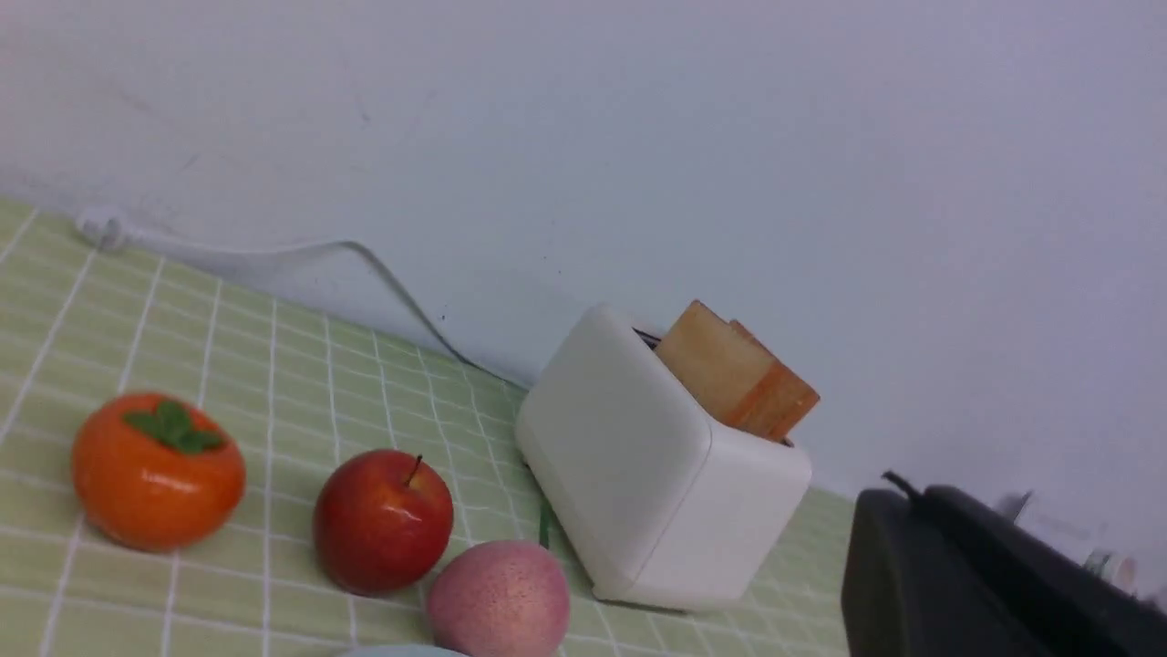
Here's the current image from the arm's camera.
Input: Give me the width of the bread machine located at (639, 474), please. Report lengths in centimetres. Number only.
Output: 15
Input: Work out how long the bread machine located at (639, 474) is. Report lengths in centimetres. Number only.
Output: 24
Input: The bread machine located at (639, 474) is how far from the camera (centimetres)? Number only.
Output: 58
